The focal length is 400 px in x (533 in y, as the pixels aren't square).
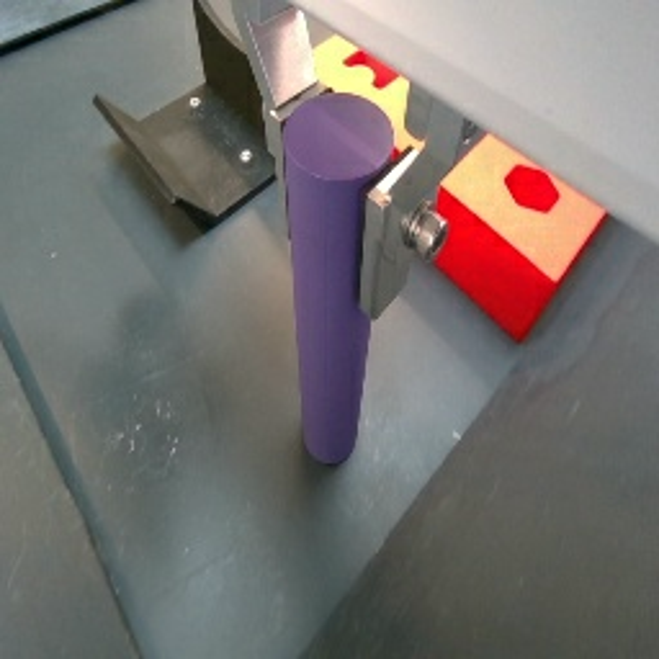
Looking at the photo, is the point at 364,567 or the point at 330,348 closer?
the point at 330,348

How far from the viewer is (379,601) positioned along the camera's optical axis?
0.178m

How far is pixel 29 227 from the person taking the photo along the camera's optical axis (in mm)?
301

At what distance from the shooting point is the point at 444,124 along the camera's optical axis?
0.099 m

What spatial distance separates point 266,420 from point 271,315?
58mm

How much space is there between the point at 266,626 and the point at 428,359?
0.150 metres

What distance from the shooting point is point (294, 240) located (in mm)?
139

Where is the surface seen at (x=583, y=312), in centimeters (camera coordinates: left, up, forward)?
(-16.3, 0.8, 24.9)

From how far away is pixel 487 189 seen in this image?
257 mm

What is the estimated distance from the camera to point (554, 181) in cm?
26.3

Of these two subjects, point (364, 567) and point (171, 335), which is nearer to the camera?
point (364, 567)

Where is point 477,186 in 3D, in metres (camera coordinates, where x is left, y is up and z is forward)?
(-0.100, 0.069, 0.258)

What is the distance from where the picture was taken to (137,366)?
0.827 ft

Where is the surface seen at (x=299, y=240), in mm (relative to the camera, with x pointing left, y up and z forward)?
(8, 23, 136)

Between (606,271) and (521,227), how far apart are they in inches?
2.96

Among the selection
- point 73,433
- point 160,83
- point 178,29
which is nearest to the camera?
point 73,433

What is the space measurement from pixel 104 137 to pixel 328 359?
29.6 centimetres

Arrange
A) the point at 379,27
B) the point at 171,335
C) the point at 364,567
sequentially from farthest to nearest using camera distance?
the point at 171,335
the point at 364,567
the point at 379,27

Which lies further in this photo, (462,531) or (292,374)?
(292,374)

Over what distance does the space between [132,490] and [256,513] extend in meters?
0.069

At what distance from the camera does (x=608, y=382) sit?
195 mm

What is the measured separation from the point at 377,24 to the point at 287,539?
0.610 feet

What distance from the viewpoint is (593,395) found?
0.640 feet
